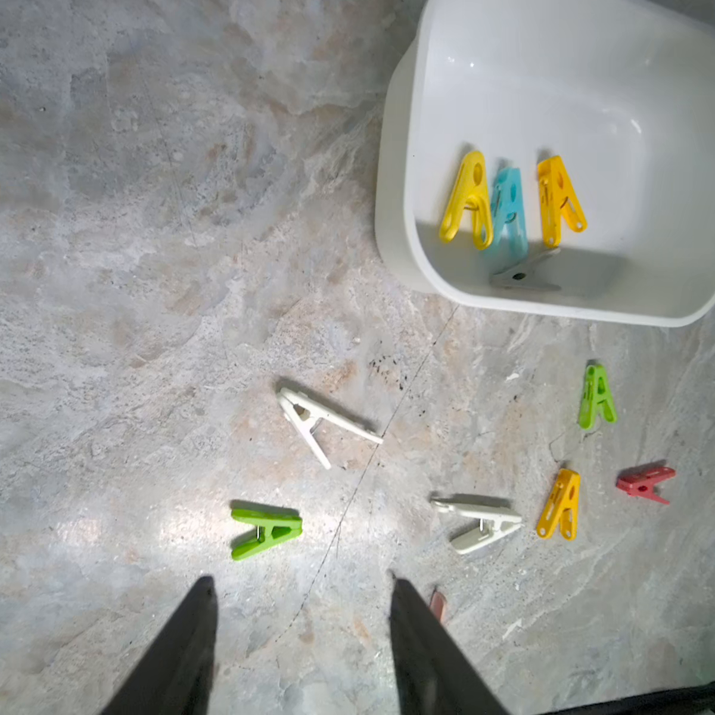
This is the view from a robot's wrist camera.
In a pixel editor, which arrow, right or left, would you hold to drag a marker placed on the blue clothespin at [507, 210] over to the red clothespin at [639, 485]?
Right
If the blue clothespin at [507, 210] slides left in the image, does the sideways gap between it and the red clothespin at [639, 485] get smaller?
No
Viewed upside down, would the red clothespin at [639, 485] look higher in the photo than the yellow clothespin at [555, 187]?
Yes
